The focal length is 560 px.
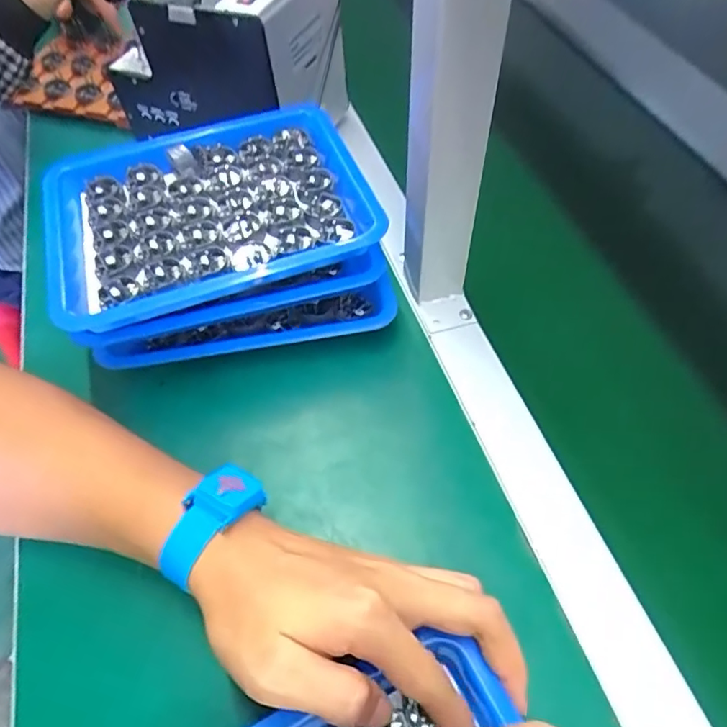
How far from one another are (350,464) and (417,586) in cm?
11.7

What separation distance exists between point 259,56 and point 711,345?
51.58 inches

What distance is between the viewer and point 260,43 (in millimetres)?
430

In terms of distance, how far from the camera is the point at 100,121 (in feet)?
2.012

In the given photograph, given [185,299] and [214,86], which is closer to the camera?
[185,299]

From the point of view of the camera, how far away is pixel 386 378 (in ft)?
1.325

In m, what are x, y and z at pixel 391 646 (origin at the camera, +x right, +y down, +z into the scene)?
(0.012, 0.120, 0.240)

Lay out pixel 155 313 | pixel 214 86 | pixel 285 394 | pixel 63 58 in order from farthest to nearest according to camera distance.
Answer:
pixel 63 58 → pixel 214 86 → pixel 285 394 → pixel 155 313

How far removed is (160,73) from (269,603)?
0.472 m

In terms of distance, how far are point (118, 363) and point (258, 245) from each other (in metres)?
0.128

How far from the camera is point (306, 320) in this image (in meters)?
0.414

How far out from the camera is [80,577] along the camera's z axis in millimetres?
328

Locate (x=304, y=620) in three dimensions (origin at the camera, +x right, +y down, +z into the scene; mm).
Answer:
(-25, 110, 240)

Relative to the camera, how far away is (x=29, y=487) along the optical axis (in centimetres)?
31.1

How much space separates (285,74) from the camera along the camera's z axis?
1.480 feet

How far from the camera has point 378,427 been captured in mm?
381

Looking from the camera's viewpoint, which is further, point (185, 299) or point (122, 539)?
point (185, 299)

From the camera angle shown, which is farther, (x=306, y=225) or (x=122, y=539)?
(x=306, y=225)

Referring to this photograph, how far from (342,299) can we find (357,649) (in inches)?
9.77

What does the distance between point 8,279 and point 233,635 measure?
735 mm

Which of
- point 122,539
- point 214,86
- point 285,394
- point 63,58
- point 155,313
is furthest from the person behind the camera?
point 63,58

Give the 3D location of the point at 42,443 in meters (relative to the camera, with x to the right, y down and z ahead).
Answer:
(-0.185, 0.046, 0.324)

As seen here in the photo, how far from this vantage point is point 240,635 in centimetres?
24.5
